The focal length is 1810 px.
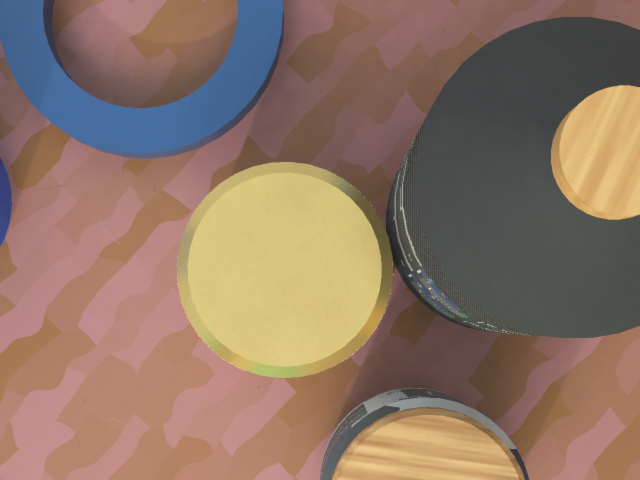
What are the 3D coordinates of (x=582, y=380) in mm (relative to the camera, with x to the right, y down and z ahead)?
(105, 56, 724)

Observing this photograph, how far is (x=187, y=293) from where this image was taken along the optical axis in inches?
24.27

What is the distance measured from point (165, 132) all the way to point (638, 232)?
295 mm

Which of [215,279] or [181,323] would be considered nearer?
[215,279]

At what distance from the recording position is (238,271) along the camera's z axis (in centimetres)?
61.6

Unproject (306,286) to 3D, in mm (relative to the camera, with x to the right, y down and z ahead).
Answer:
(-5, 16, 615)

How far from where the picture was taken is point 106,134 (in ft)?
2.310

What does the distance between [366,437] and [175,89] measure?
18.8 centimetres

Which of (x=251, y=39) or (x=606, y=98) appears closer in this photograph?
(x=606, y=98)

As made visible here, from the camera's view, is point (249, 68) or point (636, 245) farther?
point (249, 68)

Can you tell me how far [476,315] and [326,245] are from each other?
0.081 metres

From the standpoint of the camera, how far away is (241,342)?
0.615m

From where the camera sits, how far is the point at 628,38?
48.6cm

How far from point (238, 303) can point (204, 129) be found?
0.111 meters

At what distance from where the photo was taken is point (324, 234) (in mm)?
616

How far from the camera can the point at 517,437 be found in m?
0.723

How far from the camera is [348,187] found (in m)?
0.619
